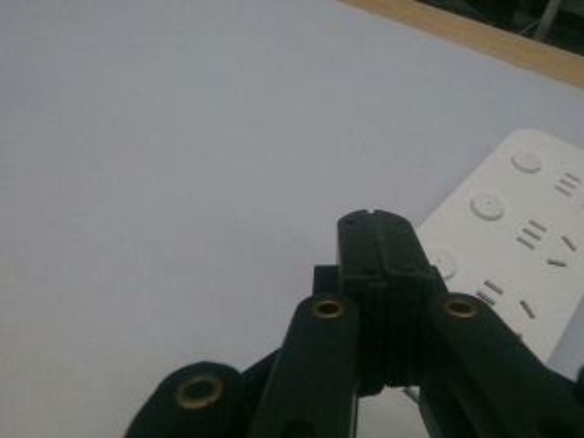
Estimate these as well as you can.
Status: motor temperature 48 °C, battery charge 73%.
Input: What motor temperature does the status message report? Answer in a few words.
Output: 48 °C
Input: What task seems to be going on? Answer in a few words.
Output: Gripper positioned near a power strip
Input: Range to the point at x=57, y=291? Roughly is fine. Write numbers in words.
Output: Nineteen centimetres
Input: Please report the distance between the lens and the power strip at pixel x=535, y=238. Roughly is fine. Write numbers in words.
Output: Sixteen centimetres
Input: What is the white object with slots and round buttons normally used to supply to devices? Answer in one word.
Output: Electricity
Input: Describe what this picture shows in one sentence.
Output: A black robotic gripper with closed jaws is held over a pale surface, with a white power strip to its right and a wooden edge at the top right.
